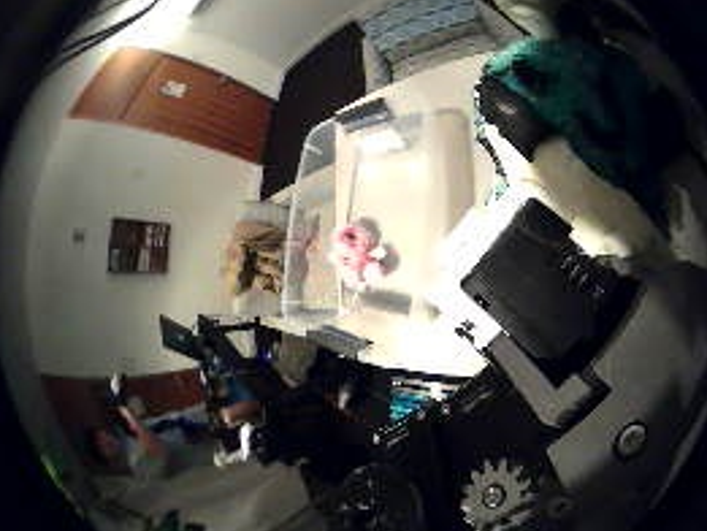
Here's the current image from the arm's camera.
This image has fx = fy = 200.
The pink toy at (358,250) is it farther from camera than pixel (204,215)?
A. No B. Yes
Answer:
A.
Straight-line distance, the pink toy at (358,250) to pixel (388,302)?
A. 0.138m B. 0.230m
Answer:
A.
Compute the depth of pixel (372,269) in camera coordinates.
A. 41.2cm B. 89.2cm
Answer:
A.
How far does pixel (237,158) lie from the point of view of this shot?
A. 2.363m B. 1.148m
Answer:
A.
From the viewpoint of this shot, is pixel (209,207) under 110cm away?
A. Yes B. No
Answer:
B.
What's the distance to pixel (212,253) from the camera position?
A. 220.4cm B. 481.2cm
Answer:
A.
